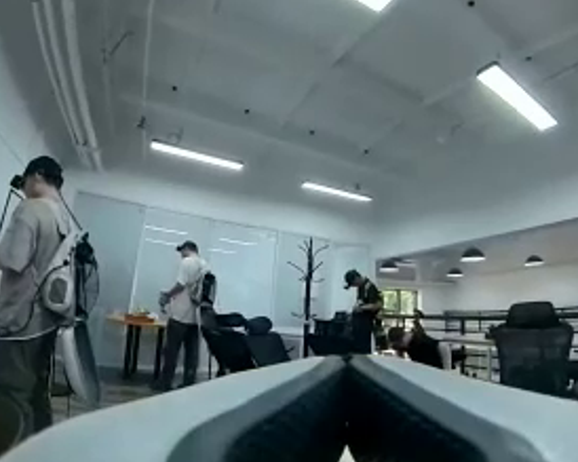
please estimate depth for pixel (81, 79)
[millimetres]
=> ~2484 millimetres
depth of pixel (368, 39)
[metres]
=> ~2.901 metres
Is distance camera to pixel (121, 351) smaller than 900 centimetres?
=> Yes
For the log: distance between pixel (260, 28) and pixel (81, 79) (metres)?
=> ~1.814 metres
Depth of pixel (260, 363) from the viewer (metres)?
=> ~2.159 metres
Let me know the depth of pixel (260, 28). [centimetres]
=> ~300.2 centimetres
